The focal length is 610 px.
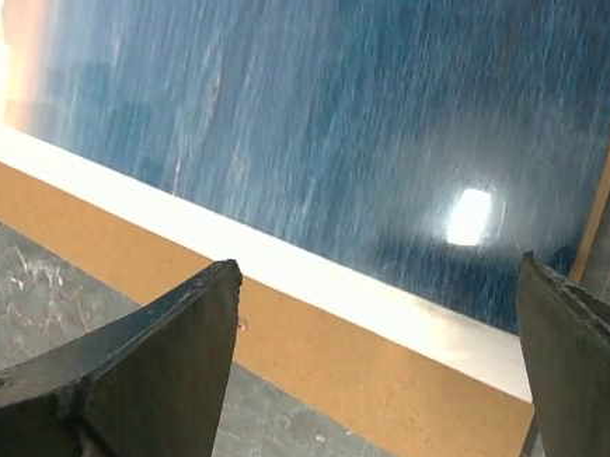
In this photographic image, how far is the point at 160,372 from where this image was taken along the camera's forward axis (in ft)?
0.326

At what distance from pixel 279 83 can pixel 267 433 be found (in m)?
0.122

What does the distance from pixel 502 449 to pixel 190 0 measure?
182 mm

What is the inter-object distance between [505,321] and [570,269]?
0.90 inches

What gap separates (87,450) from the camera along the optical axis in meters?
0.077

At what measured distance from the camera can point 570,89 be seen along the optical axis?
14.6 cm

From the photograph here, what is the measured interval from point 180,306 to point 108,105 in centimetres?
16.4

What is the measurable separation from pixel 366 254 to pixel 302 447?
0.074 metres

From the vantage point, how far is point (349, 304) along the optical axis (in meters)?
0.191

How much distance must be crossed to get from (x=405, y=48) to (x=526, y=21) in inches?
1.41

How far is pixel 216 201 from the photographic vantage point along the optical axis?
22.1 cm

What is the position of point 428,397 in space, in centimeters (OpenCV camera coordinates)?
(3.7, 5.0, 17.7)

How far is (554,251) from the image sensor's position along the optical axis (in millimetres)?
151

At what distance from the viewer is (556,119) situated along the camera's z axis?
0.149 metres

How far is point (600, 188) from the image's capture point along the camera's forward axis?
144mm

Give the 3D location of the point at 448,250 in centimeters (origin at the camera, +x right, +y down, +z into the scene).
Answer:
(4.1, 0.6, 16.9)

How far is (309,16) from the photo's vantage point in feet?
0.629

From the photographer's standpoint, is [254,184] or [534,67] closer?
[534,67]

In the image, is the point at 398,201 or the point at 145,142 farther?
the point at 145,142

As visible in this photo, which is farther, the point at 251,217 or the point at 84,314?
the point at 84,314

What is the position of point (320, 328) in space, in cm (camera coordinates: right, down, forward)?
(0.6, 3.2, 19.8)

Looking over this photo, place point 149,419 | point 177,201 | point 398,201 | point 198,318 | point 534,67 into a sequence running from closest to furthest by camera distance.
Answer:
point 149,419 < point 198,318 < point 534,67 < point 398,201 < point 177,201

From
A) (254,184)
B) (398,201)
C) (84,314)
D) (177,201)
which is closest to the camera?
(398,201)
